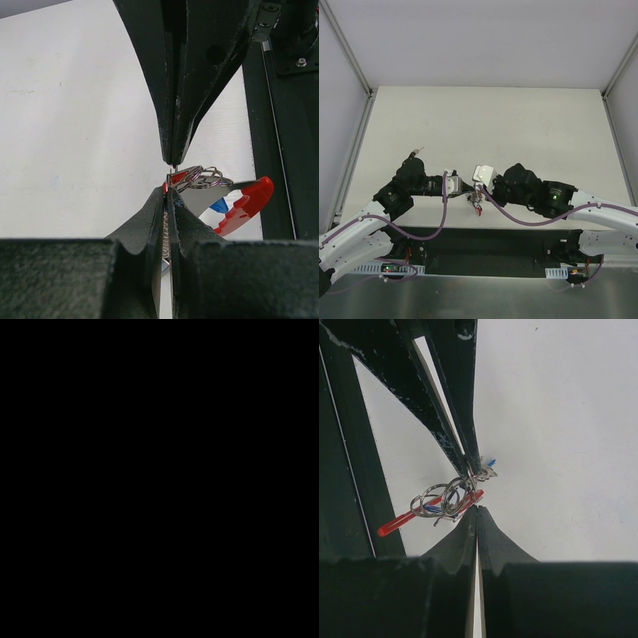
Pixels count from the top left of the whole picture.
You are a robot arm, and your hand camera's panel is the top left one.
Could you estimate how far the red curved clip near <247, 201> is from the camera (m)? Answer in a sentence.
The red curved clip near <247, 201> has a depth from the camera of 0.197 m.
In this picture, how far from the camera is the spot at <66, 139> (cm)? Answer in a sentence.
Along the camera's viewing axis, the spot at <66, 139> is 44.8 cm out.
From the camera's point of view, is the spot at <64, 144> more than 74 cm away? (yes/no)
No.
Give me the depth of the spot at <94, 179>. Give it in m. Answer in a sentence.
From the lens, the spot at <94, 179> is about 0.395 m away.
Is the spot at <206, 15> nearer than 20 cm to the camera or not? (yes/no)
Yes.
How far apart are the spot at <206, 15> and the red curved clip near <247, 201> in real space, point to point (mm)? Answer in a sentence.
The red curved clip near <247, 201> lies at a distance from the spot at <206, 15> of about 146 mm.
